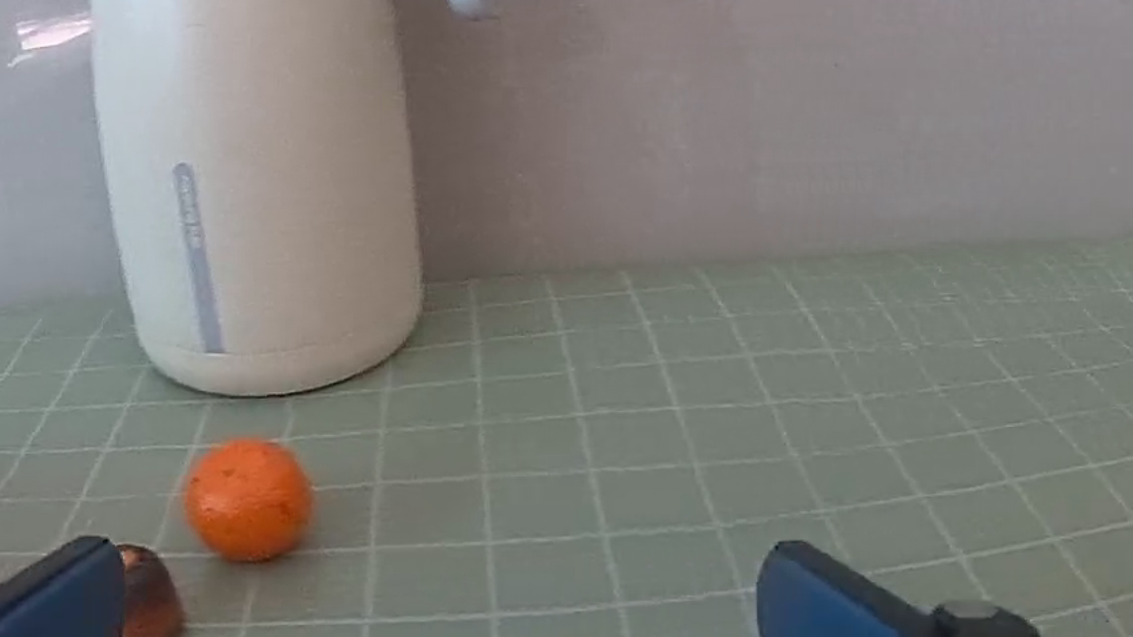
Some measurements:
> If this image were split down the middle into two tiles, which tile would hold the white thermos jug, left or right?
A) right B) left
B) left
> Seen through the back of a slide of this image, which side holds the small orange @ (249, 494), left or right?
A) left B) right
B) right
